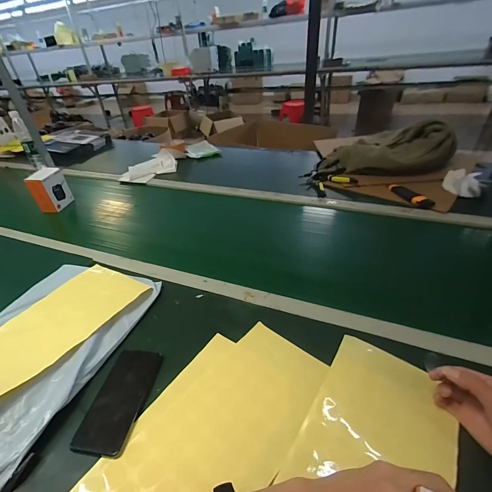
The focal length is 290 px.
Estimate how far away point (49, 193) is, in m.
0.929
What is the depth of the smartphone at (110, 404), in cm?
42.1
